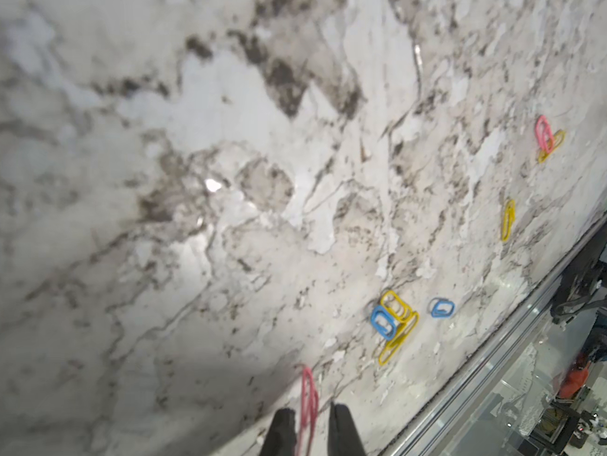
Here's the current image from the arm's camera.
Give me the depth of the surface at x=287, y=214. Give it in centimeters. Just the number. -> 7.8
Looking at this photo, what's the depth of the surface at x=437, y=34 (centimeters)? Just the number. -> 9.0
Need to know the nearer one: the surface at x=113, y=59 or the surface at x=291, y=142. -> surface at x=113, y=59
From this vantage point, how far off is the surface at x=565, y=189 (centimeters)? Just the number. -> 21.8
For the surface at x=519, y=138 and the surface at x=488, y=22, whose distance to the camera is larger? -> surface at x=519, y=138
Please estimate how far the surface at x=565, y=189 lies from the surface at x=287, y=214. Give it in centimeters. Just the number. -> 23.4
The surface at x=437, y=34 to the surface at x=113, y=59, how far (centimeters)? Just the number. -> 8.3
